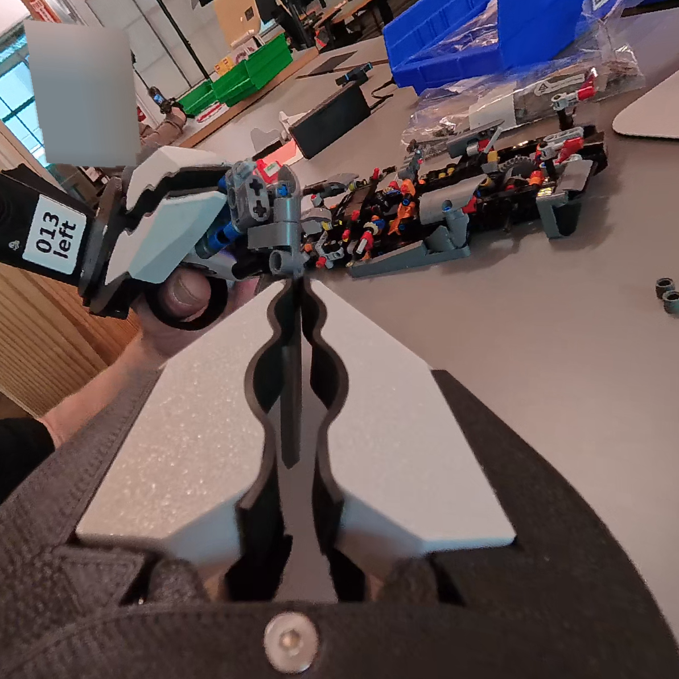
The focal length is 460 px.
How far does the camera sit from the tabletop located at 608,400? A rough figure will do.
22 cm
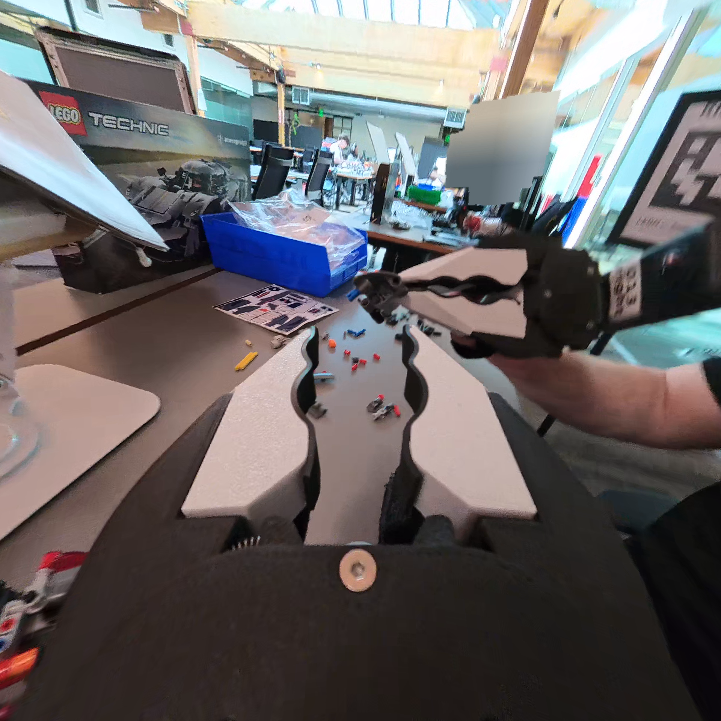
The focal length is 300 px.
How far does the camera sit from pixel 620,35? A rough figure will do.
367 cm
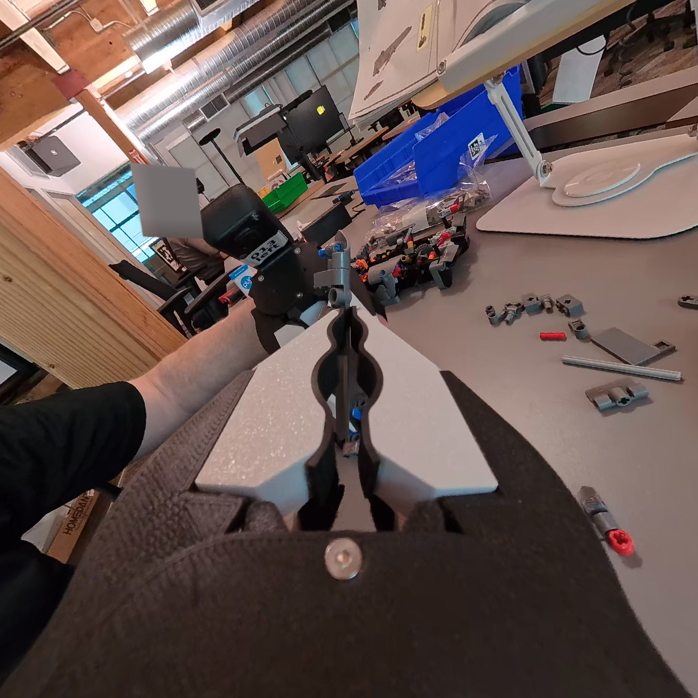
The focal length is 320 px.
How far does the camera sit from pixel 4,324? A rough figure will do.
55 cm
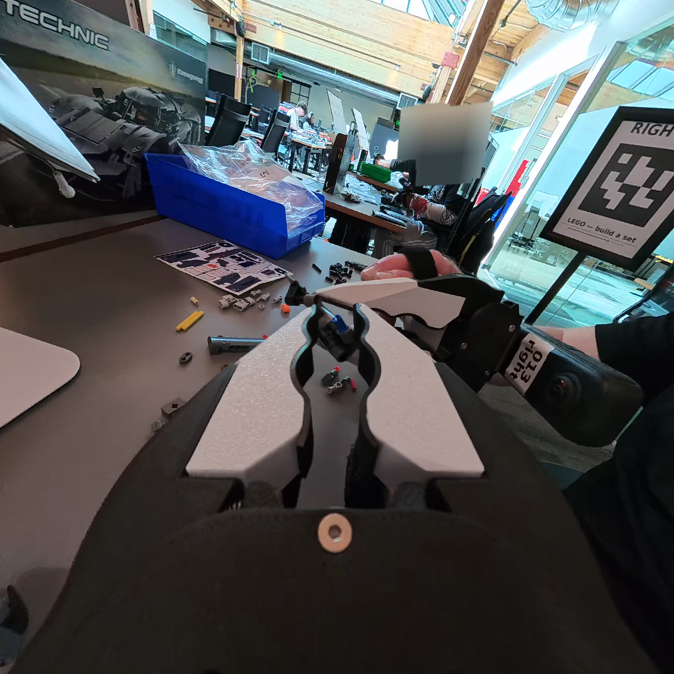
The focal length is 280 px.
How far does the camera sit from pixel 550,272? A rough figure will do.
405 cm
